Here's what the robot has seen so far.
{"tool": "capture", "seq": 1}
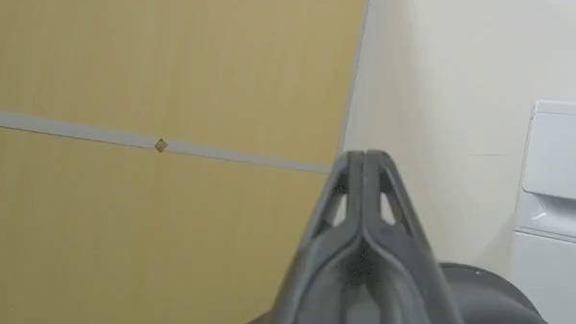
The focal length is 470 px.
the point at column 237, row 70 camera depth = 24.3 in
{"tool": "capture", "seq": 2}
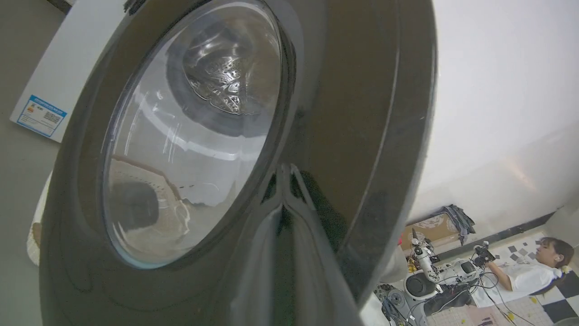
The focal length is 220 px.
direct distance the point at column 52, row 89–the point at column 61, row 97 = 0.8 in
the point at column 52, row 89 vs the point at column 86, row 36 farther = the point at column 52, row 89
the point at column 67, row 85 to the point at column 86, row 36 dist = 5.3 in
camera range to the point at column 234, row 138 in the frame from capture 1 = 25.1 in
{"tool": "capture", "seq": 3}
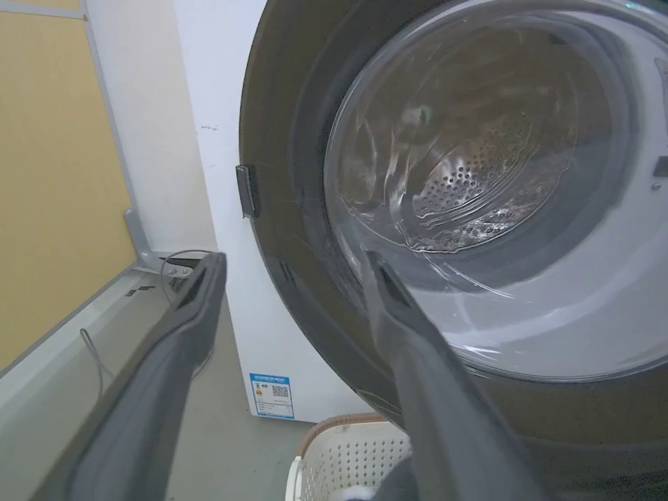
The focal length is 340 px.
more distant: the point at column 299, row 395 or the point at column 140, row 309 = the point at column 140, row 309
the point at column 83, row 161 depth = 31.9 in
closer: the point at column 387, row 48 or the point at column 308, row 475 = the point at column 387, row 48
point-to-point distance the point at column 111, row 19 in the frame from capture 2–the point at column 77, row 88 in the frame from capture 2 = 7.5 in
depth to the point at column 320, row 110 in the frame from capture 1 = 30.4 in
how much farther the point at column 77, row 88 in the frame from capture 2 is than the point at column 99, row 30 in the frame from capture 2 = 3.0 in
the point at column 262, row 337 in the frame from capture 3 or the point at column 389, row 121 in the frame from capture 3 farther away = the point at column 262, row 337 in the frame from capture 3
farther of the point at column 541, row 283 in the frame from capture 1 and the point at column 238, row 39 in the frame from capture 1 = the point at column 238, row 39 in the frame from capture 1
